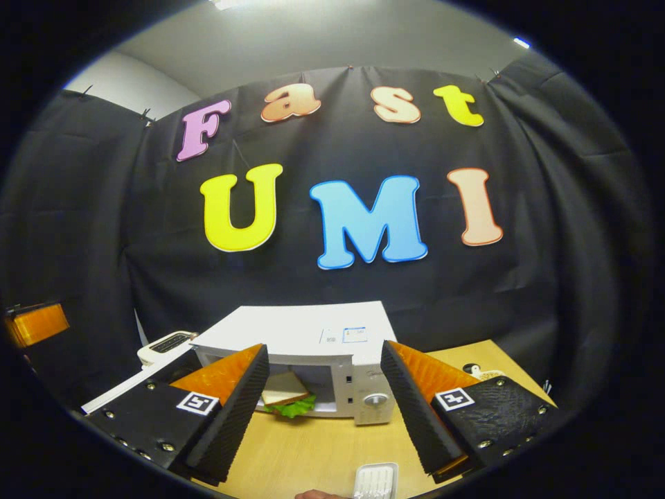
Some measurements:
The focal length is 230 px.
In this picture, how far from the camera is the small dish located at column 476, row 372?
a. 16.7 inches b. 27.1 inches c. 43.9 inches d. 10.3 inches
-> a
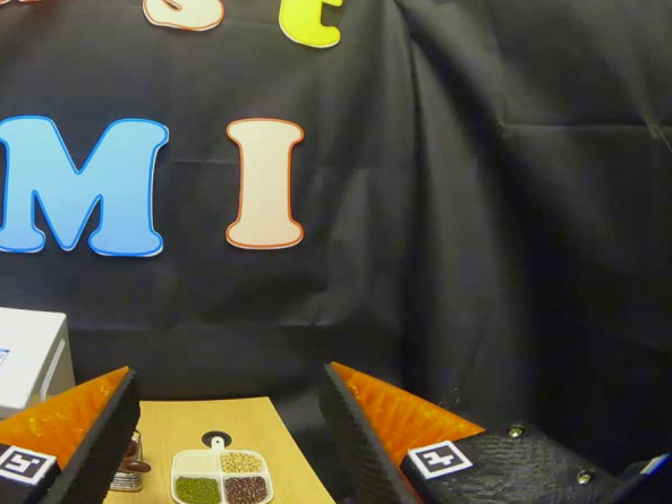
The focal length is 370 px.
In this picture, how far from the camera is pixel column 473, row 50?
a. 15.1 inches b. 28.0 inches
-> b
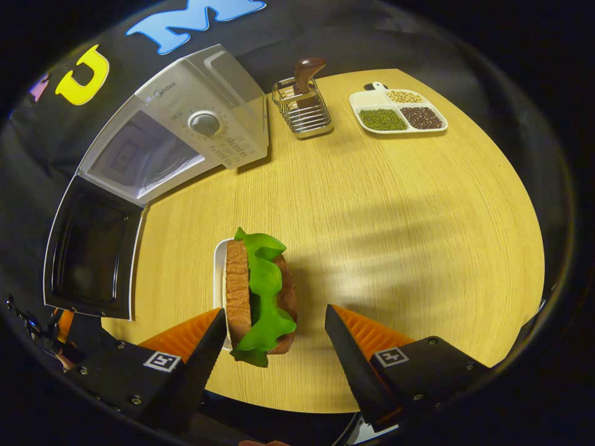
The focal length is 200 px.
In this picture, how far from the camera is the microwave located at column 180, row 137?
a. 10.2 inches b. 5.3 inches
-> a
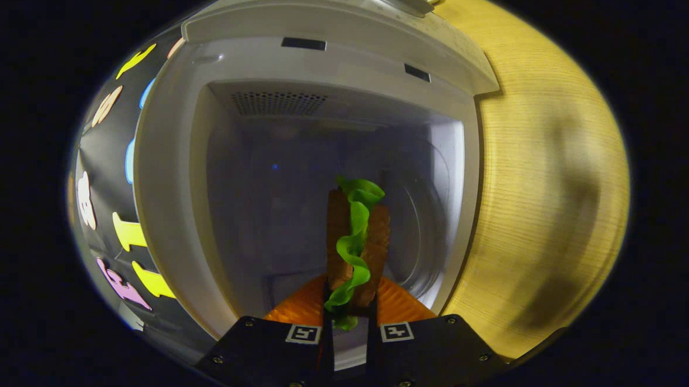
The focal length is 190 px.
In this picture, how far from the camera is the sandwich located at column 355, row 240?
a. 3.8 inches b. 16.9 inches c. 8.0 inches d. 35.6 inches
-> a
